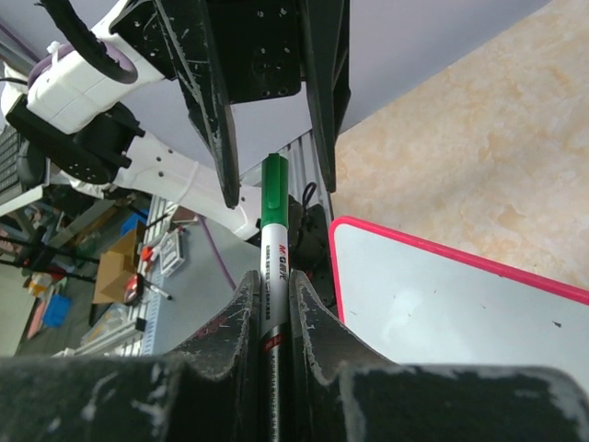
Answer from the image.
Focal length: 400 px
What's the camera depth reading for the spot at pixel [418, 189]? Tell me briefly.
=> The spot at pixel [418, 189] sits about 60.2 centimetres away.
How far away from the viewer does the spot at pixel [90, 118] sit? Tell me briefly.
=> It's about 40.4 centimetres away.
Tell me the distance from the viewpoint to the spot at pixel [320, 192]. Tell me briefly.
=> It's about 73.3 centimetres away.
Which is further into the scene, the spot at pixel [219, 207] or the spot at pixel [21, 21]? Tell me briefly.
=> The spot at pixel [21, 21] is further.
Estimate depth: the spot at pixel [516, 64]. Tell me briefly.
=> It's 59.2 centimetres away.
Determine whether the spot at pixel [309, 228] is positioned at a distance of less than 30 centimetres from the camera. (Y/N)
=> N.
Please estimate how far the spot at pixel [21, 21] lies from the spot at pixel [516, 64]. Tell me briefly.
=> Around 78.4 centimetres.
